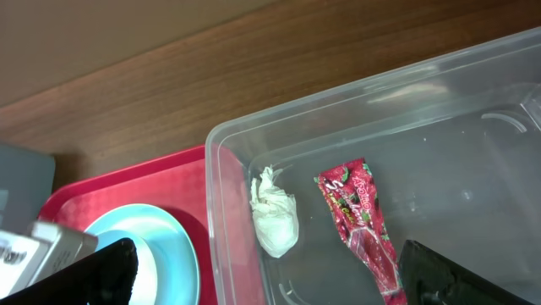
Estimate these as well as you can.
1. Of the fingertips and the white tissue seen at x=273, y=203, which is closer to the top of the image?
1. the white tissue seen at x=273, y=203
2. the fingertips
1
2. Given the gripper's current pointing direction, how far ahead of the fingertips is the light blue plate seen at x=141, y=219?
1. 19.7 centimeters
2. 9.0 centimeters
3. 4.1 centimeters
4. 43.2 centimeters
1
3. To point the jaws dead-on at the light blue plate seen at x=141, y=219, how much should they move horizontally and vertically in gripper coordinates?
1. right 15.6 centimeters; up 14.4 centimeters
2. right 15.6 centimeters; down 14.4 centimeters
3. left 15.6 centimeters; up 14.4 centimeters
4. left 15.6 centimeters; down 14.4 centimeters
4
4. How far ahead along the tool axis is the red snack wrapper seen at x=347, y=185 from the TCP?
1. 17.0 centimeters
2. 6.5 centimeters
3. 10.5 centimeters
1
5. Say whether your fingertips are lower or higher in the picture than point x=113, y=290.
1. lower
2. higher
2
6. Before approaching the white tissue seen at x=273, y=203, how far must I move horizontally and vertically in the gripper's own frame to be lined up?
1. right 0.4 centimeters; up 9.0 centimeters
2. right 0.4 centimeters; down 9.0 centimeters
2
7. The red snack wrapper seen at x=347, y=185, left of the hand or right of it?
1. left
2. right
2
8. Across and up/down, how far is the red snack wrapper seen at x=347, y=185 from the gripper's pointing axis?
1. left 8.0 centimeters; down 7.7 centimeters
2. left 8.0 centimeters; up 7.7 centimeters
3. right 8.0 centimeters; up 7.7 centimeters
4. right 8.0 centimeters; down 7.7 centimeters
4
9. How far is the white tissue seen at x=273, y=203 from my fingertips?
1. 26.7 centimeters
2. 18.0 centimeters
2
